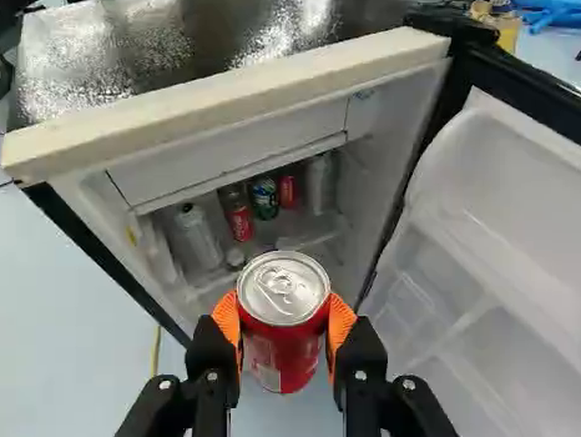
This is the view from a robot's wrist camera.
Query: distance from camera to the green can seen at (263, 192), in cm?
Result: About 62.8 cm.
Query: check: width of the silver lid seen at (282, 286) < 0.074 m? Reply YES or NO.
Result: YES.
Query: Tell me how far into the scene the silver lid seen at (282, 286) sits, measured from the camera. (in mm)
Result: About 169 mm.
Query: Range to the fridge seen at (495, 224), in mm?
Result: About 358 mm.
